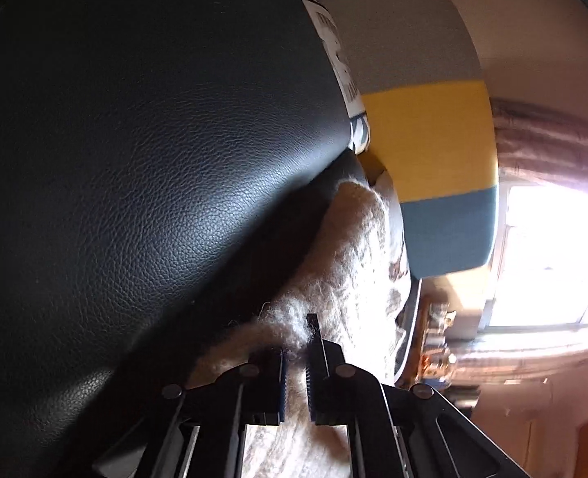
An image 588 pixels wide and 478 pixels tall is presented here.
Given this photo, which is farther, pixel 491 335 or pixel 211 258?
pixel 491 335

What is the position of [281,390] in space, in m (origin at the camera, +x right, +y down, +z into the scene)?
(-0.004, 0.049, 0.072)

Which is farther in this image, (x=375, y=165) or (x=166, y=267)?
(x=375, y=165)

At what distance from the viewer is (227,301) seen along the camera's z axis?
121mm

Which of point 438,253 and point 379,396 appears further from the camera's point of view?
point 438,253

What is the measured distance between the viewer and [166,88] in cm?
8.9

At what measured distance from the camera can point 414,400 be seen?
0.06 metres

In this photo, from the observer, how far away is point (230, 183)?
0.12 metres

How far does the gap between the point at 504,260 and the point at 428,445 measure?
151.1cm

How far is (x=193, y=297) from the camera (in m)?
0.10

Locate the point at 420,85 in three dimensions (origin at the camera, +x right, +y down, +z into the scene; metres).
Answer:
(0.372, -0.459, 0.577)

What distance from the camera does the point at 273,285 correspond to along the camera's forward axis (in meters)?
0.15

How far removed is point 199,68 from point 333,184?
6.39 inches

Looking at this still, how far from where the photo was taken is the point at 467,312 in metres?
1.26

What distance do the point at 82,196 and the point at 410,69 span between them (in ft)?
2.65

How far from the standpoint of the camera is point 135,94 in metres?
0.08

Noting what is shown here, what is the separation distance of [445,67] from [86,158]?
0.85m

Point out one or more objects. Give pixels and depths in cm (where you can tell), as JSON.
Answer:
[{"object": "sweater", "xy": [348, 261]}, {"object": "bright window", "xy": [552, 253]}, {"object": "leather", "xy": [151, 150], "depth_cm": 8.7}]
